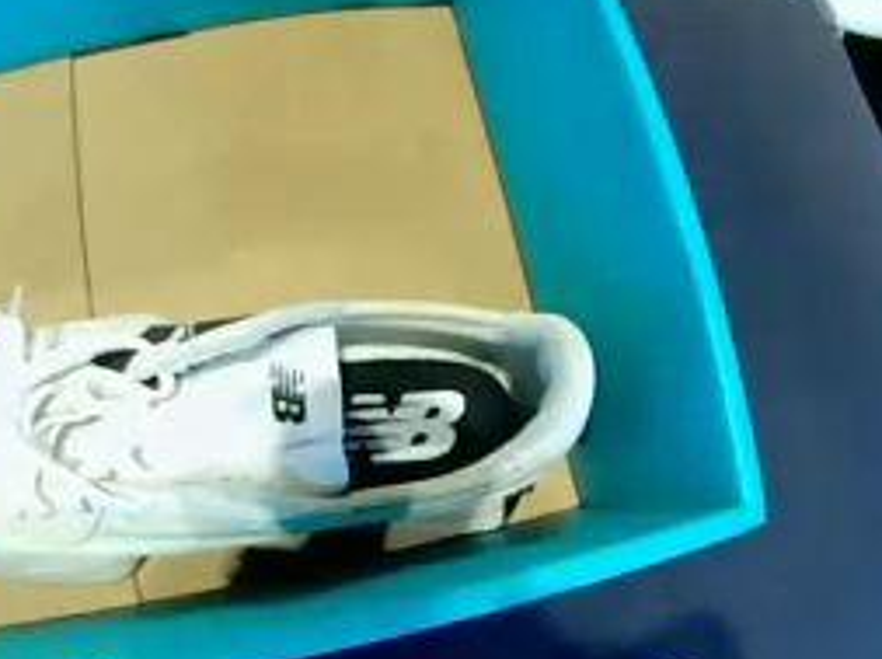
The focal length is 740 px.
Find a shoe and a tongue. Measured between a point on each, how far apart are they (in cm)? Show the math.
Shoe: at (74, 451), depth ≈ 23.3 cm
Tongue: at (259, 416), depth ≈ 22.7 cm
Gap across the image ≈ 6.7 cm
Depth gap = 23.3 - 22.7 = 0.6 cm
Straight-line distance = sqrt(gap across the image^2 + depth gap^2) = sqrt(6.7^2 + 0.6^2) = 6.7 cm
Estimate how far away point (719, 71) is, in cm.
40.6
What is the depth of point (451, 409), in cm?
28.6
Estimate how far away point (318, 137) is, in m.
0.348
